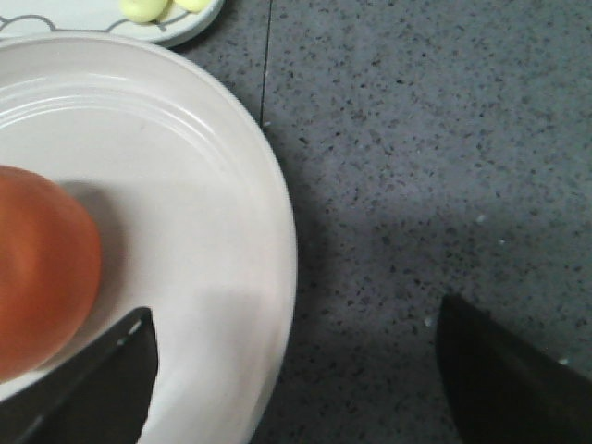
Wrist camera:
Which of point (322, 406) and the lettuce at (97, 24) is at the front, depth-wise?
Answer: not in the image
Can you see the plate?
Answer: yes
